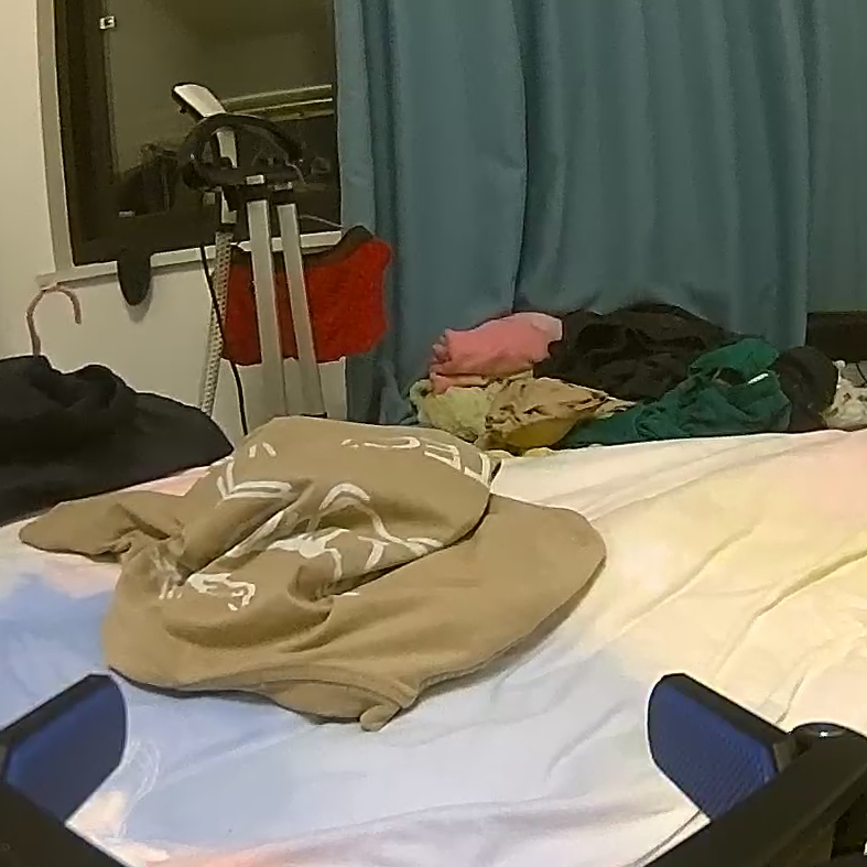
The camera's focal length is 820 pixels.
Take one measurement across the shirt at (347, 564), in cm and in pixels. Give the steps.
Physical size ≈ 28.6 cm
Edges: (105, 664), (511, 497)
Size in pixels = √((511 − 105)² + (664 − 497)²) = 439 px
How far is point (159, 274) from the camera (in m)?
1.833
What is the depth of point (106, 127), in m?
1.805
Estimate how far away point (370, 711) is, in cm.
38.7
